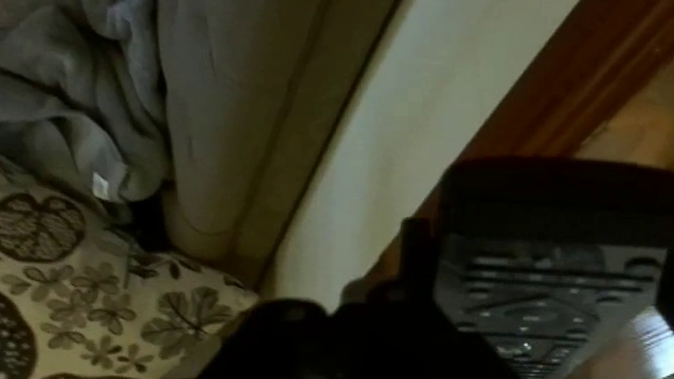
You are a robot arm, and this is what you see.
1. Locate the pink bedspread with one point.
not in the image
2. Can the camera see the dark oblong plastic remote right now? (yes/no)
yes
